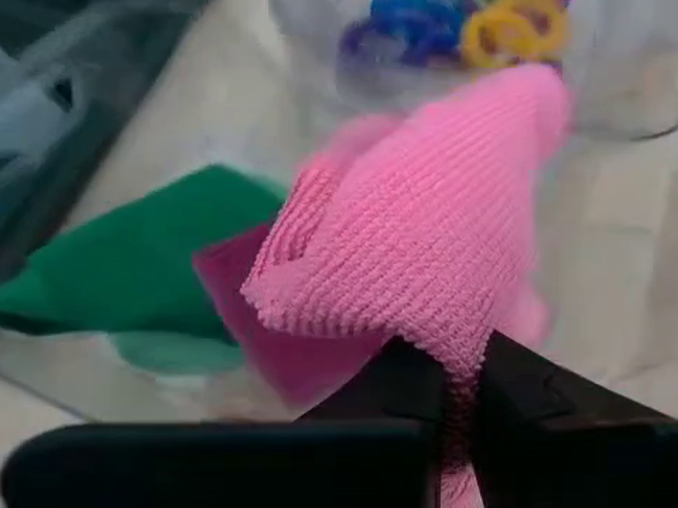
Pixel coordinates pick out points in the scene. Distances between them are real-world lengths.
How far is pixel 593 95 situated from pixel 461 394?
0.979 feet

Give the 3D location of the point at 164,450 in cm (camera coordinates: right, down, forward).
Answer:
(-1.3, 1.5, 3.5)

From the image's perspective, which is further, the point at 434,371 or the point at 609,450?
the point at 434,371

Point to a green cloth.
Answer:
[127, 268]

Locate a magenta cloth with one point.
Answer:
[276,339]

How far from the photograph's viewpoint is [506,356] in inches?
2.93

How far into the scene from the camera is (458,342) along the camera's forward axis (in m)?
0.084

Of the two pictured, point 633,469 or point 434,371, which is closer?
point 633,469

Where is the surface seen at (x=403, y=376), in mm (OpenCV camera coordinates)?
(10, 19, 69)

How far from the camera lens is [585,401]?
58mm

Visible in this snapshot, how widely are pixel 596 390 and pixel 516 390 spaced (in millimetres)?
12

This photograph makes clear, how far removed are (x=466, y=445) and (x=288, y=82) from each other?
293mm

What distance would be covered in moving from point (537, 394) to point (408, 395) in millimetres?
18

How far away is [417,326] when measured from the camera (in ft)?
0.270

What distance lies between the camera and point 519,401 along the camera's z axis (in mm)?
59

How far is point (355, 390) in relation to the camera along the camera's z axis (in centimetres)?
6.6

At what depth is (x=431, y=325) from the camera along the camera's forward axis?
0.082m

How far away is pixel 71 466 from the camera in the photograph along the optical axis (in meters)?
0.036
